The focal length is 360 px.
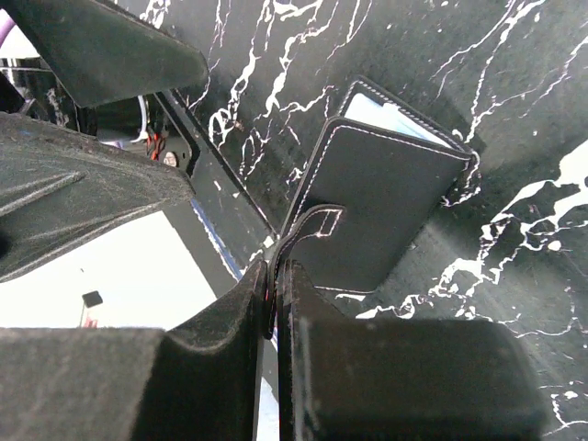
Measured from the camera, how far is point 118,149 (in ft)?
0.376

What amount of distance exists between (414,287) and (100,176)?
174 mm

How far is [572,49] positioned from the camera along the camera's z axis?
14.2 centimetres

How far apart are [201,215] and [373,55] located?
9.00 inches

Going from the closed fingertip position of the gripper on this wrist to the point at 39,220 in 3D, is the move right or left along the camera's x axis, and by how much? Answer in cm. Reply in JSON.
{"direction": "left", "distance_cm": 7.9}

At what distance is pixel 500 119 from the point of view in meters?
0.164

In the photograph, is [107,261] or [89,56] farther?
[107,261]

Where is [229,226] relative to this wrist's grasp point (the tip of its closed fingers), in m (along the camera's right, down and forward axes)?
(-0.053, -0.014, 0.188)

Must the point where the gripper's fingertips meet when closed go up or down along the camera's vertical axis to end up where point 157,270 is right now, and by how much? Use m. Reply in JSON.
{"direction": "down", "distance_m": 0.044}

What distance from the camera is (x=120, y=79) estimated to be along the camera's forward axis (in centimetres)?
18.4

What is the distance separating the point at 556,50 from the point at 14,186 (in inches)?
8.11

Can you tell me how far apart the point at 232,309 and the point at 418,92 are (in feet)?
0.509

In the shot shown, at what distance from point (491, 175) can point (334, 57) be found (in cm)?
11.4

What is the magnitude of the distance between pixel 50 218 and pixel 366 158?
11.8cm

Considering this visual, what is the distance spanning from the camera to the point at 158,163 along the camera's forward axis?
122mm

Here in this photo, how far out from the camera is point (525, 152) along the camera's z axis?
16.1 cm

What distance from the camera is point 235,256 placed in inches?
13.43

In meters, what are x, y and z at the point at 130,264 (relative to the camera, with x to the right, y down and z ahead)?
(-0.243, 0.060, 0.533)

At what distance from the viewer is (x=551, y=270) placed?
0.537 feet

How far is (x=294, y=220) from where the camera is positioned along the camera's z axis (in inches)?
6.25

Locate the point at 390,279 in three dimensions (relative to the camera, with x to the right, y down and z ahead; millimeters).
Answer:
(60, 35, 225)

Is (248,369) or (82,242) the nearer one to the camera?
(248,369)

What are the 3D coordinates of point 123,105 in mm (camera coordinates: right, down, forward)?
(-166, -116, 349)

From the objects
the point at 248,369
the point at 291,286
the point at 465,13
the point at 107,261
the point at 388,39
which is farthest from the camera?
the point at 107,261

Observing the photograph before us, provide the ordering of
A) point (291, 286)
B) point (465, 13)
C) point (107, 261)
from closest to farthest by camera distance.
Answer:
point (291, 286) < point (465, 13) < point (107, 261)

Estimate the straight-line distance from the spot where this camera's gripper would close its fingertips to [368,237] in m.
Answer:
0.056

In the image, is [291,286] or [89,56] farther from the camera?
[89,56]
